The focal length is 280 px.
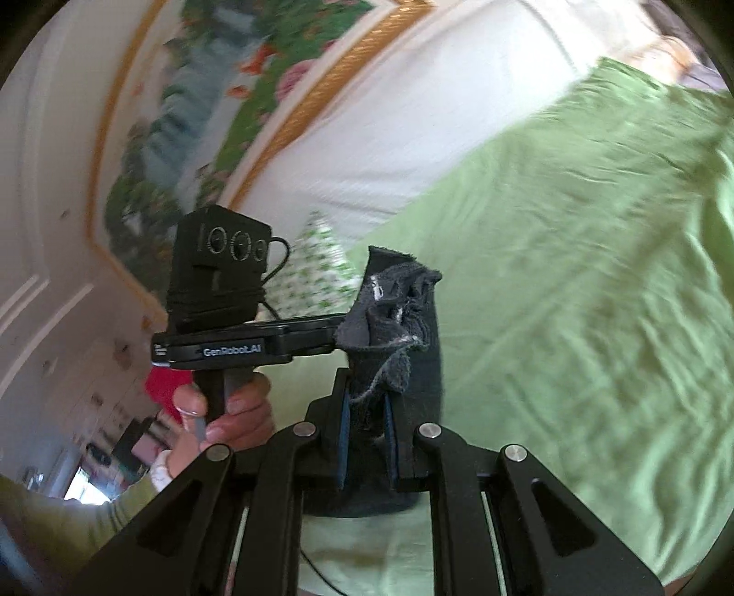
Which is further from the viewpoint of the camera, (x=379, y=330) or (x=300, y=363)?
(x=300, y=363)

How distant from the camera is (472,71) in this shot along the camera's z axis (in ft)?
1.479

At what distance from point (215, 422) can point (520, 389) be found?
229 millimetres

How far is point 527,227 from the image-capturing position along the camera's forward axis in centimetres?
31.1

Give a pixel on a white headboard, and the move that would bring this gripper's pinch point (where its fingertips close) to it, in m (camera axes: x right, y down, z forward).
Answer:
(413, 115), offset (0.109, -0.468, 0.415)

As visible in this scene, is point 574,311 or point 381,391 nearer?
point 381,391

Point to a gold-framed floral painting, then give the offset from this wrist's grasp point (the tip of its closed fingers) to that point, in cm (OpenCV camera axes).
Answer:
(220, 106), offset (-51.6, -73.0, 59.2)

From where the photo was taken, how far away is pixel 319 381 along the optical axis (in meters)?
0.534

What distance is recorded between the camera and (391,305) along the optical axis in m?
0.125

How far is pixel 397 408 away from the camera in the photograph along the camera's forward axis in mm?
97

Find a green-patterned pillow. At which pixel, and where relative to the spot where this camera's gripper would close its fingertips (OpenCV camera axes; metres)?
(317, 271), offset (-0.125, -0.113, 0.579)

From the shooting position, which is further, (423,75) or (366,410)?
(423,75)

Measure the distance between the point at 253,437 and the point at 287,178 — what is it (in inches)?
25.92

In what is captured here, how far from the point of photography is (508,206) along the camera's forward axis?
375 mm

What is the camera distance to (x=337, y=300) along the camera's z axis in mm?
709

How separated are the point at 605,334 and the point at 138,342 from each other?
268.8 centimetres

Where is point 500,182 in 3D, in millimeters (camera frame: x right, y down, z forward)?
(244, -215, 437)

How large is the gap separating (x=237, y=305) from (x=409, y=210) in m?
0.531

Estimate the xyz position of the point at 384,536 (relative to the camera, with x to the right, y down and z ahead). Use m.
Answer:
(0.017, 0.212, 0.188)

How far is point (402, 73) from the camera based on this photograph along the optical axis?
1.703ft
